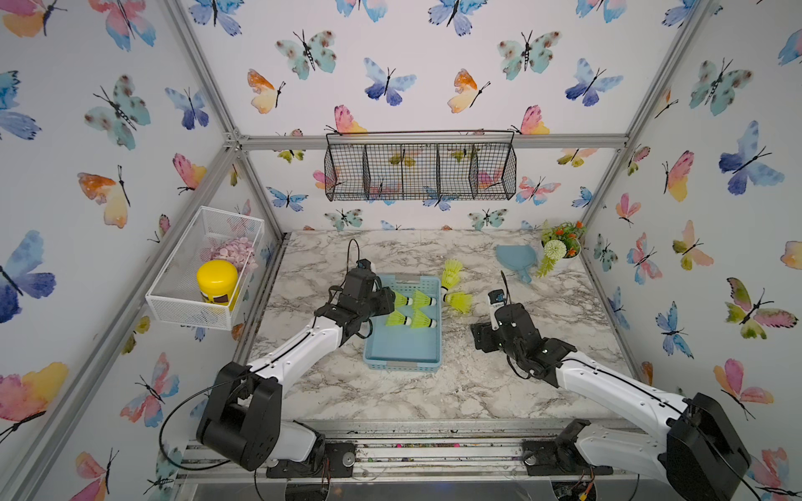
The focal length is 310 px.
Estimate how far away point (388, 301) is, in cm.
77.9
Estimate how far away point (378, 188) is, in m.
1.117
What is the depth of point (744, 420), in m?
0.630
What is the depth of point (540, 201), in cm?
115.8
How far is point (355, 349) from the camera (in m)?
0.938
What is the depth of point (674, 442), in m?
0.409
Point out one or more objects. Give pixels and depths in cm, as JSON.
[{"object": "yellow shuttlecock", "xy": [419, 320], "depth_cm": 95.8}, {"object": "yellow shuttlecock bottom", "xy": [420, 300], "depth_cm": 100.5}, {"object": "artificial plant in white pot", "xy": [560, 242], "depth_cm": 98.9}, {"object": "aluminium base rail", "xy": [462, 449], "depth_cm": 76.8}]
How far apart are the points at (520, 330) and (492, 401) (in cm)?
32.0
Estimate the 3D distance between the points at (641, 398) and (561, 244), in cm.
59.4
